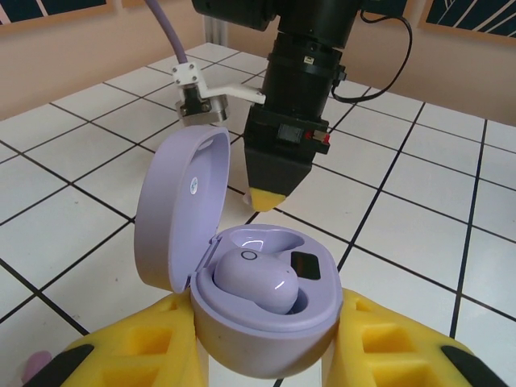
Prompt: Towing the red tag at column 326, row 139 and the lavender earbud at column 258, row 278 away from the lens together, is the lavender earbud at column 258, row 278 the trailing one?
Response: yes

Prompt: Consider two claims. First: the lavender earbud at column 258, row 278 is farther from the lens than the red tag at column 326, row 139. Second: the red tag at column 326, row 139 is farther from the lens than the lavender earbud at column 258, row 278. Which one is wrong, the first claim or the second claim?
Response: the first claim

